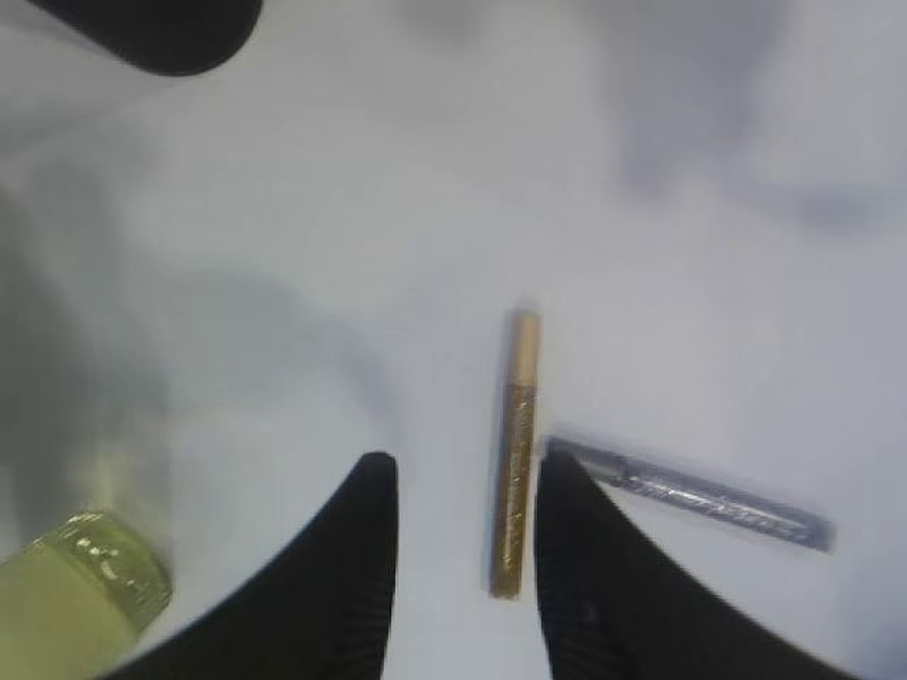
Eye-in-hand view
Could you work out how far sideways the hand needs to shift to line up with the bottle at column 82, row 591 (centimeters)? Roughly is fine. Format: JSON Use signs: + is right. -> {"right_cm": -15}
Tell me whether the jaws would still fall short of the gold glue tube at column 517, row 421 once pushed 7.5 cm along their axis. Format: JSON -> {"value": true}
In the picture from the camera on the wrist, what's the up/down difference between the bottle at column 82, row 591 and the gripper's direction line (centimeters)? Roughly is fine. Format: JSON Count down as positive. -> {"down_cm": 12}
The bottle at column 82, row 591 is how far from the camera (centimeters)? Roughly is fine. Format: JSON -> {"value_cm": 27}
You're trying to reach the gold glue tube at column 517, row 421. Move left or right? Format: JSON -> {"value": "right"}
